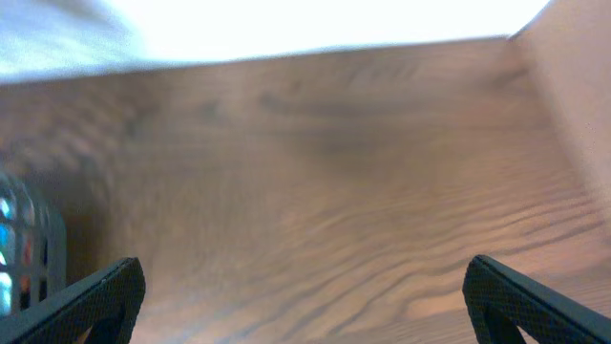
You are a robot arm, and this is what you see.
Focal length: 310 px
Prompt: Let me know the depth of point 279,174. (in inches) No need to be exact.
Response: Around 14 inches.

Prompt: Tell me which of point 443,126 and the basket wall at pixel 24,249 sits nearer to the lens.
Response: The basket wall at pixel 24,249.

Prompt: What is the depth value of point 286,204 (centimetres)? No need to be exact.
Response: It's 35 centimetres away.

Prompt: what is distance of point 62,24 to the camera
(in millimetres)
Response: 329 millimetres, roughly.

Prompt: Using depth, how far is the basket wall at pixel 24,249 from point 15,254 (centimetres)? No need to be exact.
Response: 1 centimetre

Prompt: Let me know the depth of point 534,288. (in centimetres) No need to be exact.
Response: Roughly 7 centimetres.

